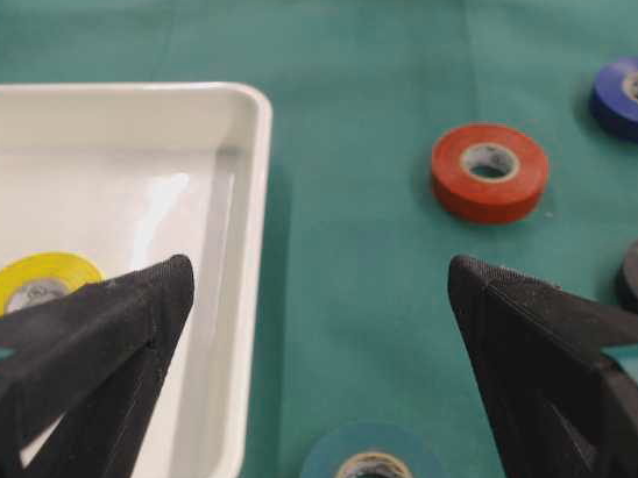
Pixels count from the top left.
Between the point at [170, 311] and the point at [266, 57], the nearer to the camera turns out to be the point at [170, 311].
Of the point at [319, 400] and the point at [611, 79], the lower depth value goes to the point at [319, 400].
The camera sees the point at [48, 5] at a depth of 649 millimetres.
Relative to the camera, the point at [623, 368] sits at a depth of 95 millimetres.
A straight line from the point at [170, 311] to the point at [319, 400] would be 257 millimetres long.
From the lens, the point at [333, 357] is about 416 millimetres away.
